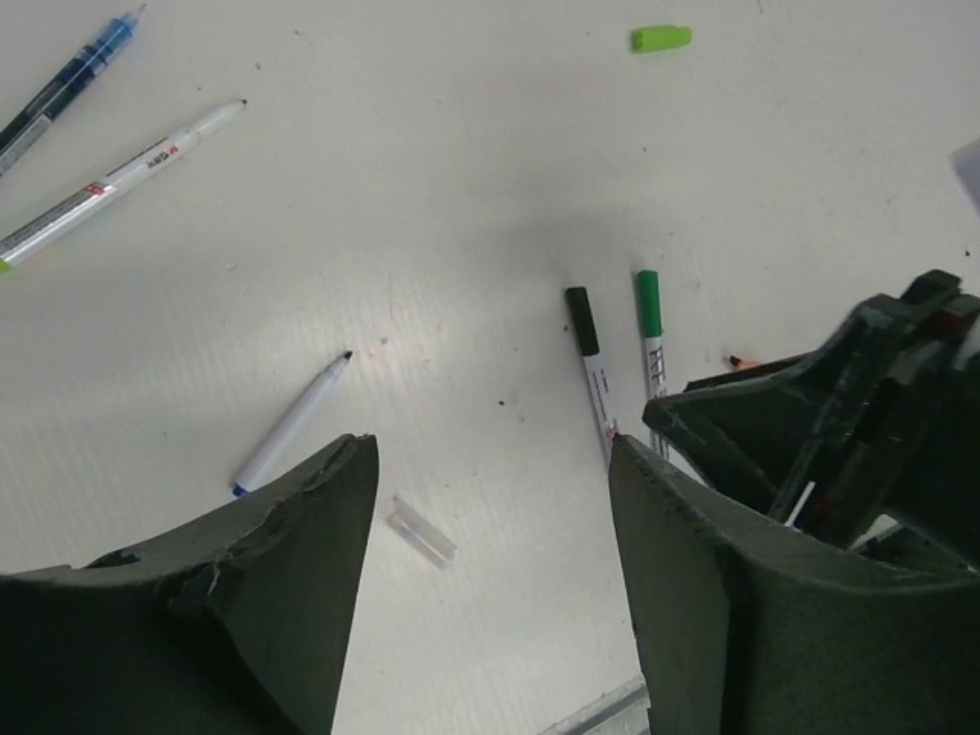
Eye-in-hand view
- Suppose the blue pen at [35, 118] and the white pen at [576, 297] swapped positions. From the camera's view, which side of the blue pen at [35, 118] would the white pen at [576, 297] sit on, right or left?
- Left.
- Which direction would be a mistaken instruction for sliding from the white pen at [576, 297] over to the blue pen at [35, 118] in this image, left or right?
- Right.
